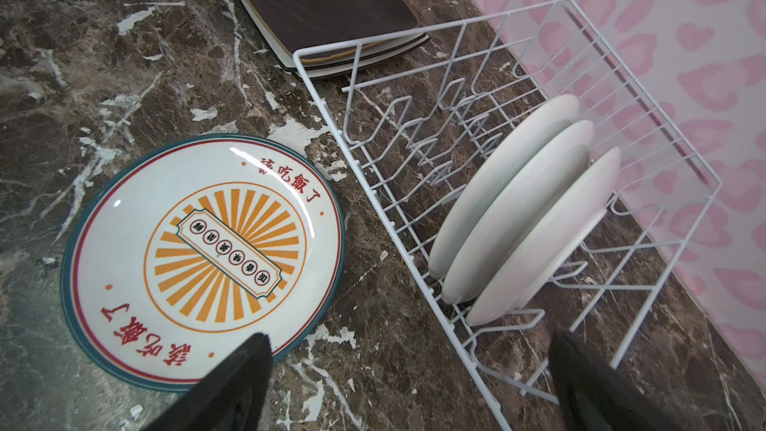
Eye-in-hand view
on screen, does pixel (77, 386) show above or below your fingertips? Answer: In the frame, pixel (77, 386) is below the fingertips.
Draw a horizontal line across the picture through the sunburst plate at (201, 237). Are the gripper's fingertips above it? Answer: No.
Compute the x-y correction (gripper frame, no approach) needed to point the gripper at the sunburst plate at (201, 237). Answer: It's 180 mm left and 65 mm down.
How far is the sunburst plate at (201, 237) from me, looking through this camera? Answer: I'd say 252 mm.
